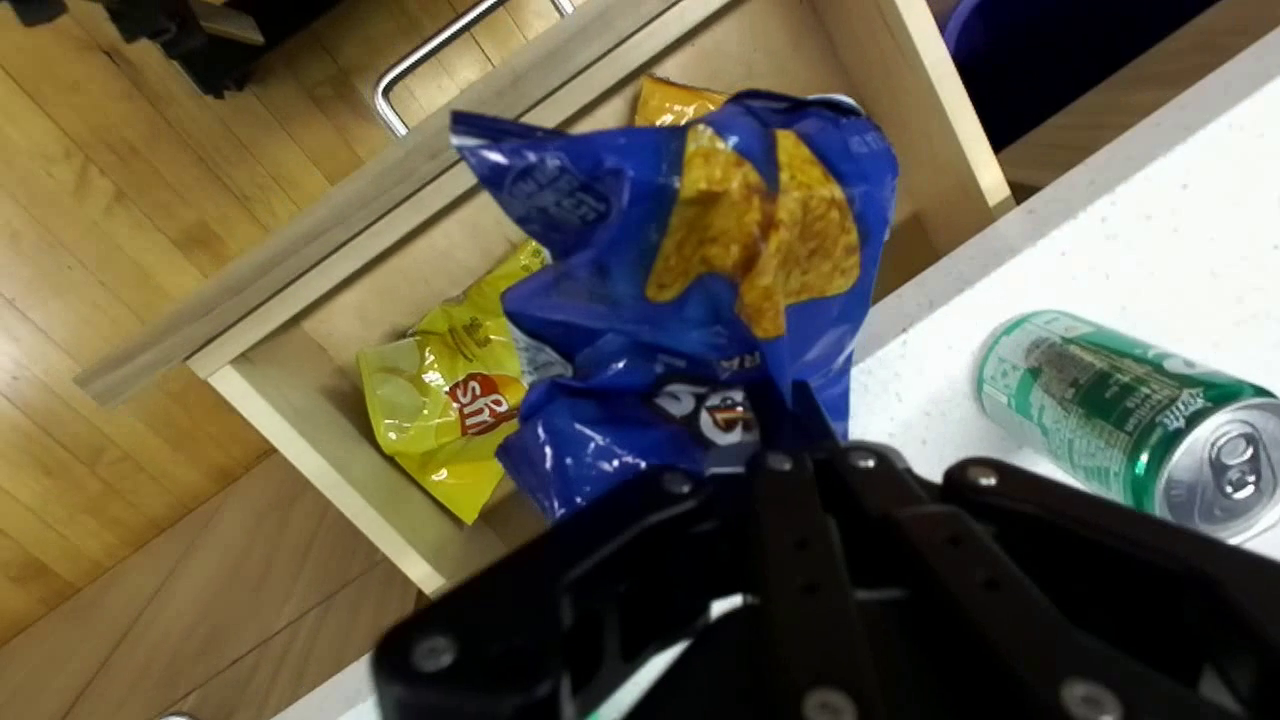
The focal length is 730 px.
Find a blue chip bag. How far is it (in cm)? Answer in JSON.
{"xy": [708, 223], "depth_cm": 12.9}
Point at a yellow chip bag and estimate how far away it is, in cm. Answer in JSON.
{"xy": [446, 378], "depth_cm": 40.6}
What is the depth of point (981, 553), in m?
0.097
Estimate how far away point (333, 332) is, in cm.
42.6
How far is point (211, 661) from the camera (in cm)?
57.0
